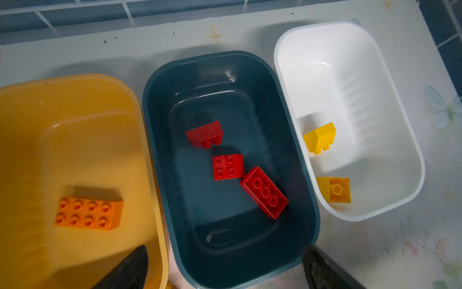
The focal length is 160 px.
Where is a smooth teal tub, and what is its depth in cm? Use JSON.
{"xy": [190, 200], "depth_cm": 22.5}
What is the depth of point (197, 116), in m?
0.24
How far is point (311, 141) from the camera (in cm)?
24.6
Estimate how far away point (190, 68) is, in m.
0.19
